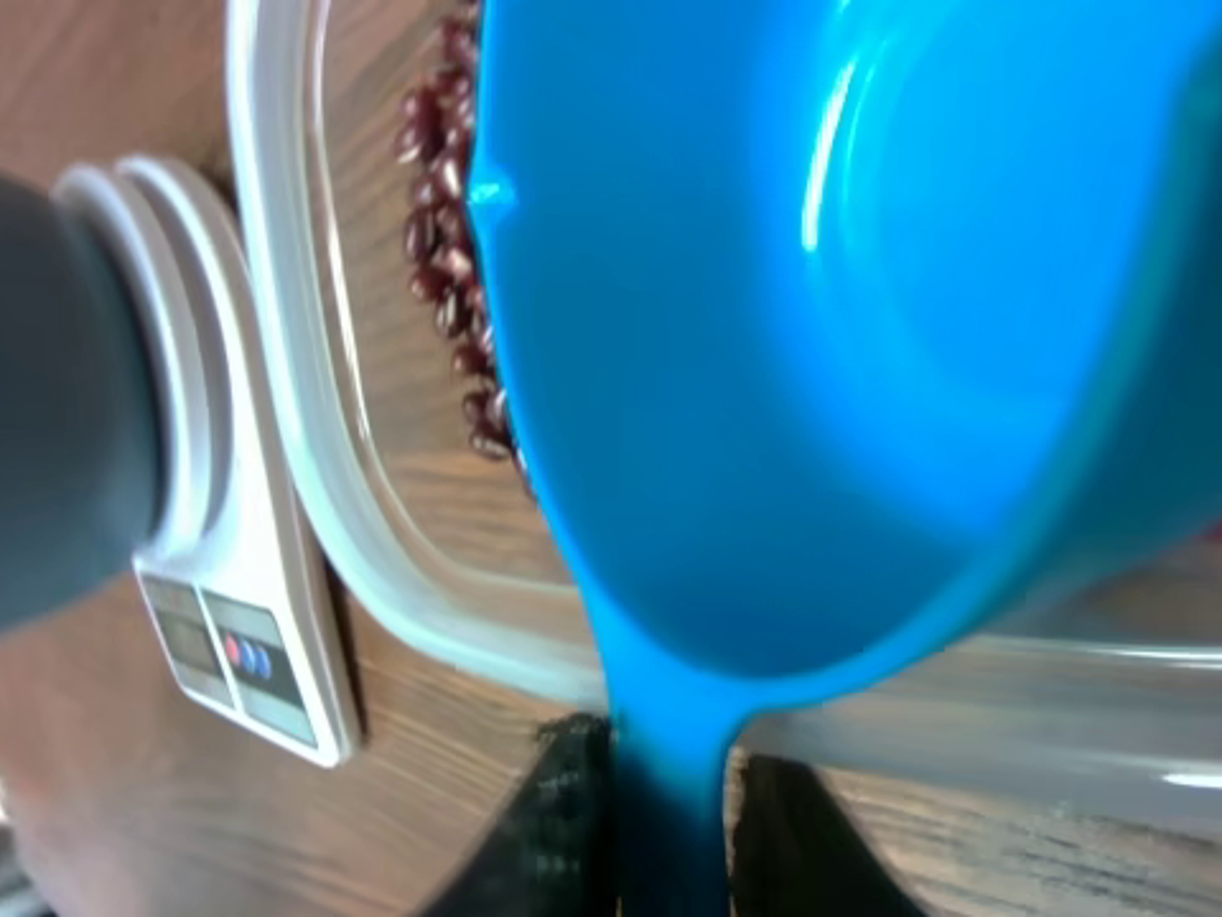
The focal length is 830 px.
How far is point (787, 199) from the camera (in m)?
0.118
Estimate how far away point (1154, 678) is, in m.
0.123
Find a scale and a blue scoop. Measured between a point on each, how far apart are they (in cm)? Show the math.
Scale: pixel (227, 564), depth ≈ 29.4 cm
Blue scoop: pixel (899, 301), depth ≈ 11.3 cm
Offset across the image ≈ 20.4 cm
Depth offset = 29.4 - 11.3 = 18.1 cm
Total distance = √(offset across the image² + depth offset²) = √(20.4² + 18.1²) = 27.3 cm
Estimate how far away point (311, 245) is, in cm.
12.7
